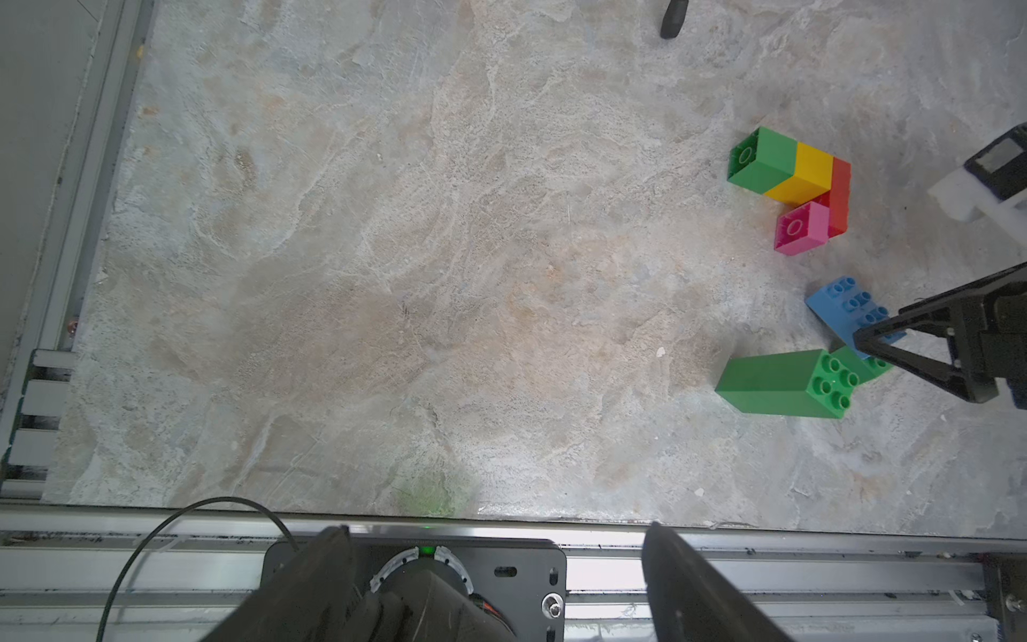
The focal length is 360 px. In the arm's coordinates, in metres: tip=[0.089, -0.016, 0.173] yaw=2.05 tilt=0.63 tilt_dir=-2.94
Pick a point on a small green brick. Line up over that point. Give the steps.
Small green brick: at (868, 368)
Going straight down, the gripper lands at: (453, 446)
Gap right in the image: about 0.345 m
Gap up in the image: about 0.053 m
Image right, in the arm's axes = (cos(yaw), sin(yaw)) = (cos(2.05), sin(2.05)) = (-0.461, 0.887)
Image up, in the arm's axes = (-sin(yaw), cos(yaw)) = (-0.887, -0.461)
Move = gap right * image right + gap up * image up = 0.345 * (-0.461, 0.887) + 0.053 * (-0.887, -0.461) = (-0.206, 0.282) m
Goal = tip + move = (0.089, -0.016) + (-0.206, 0.282) = (-0.117, 0.266) m
Length of the move = sqrt((-0.206)^2 + 0.282^2) = 0.349 m
Lined up before moving (within 0.02 m)? 0.349 >= 0.02, so no
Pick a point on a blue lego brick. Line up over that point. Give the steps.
Blue lego brick: at (843, 304)
Going straight down, the gripper lands at: (453, 446)
Gap right in the image: about 0.334 m
Gap up in the image: about 0.106 m
Image right, in the arm's axes = (cos(yaw), sin(yaw)) = (cos(2.05), sin(2.05)) = (-0.461, 0.887)
Image up, in the arm's axes = (-sin(yaw), cos(yaw)) = (-0.887, -0.461)
Move = gap right * image right + gap up * image up = 0.334 * (-0.461, 0.887) + 0.106 * (-0.887, -0.461) = (-0.248, 0.247) m
Goal = tip + move = (0.089, -0.016) + (-0.248, 0.247) = (-0.159, 0.231) m
Length of the move = sqrt((-0.248)^2 + 0.247^2) = 0.350 m
Lined up before moving (within 0.02 m)? 0.350 >= 0.02, so no
